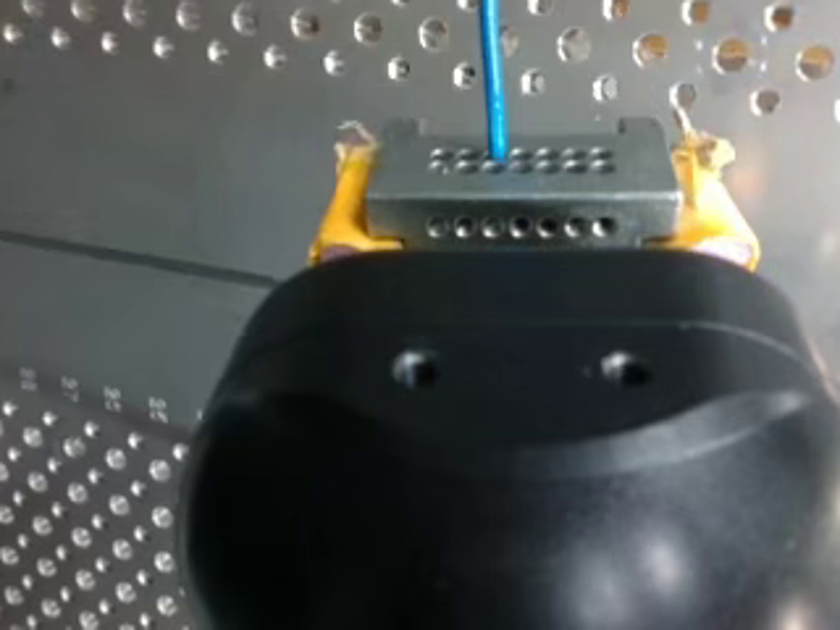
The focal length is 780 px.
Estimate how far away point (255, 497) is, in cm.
7.3
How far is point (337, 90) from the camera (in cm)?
23.2
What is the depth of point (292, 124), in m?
0.240
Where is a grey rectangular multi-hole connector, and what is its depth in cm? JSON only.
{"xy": [581, 190], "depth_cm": 11.7}
